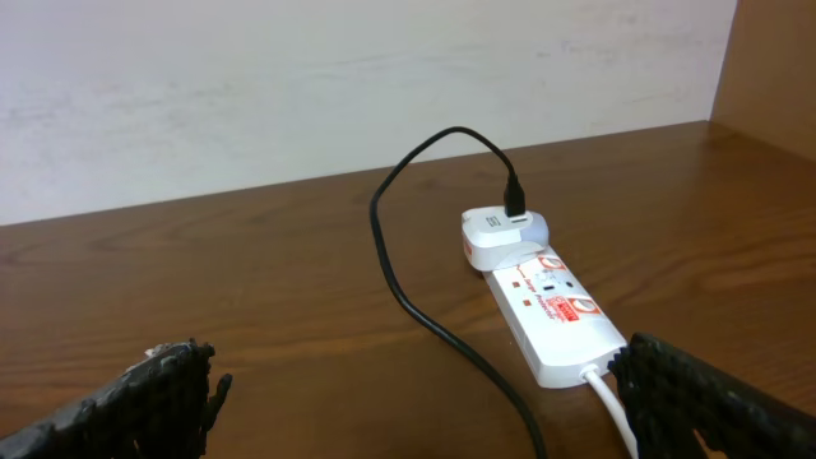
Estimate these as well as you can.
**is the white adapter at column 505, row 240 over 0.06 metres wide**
No

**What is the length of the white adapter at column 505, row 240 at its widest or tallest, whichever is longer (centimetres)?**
Approximately 7.0 centimetres

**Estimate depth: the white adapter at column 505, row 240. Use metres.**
Approximately 0.338 metres

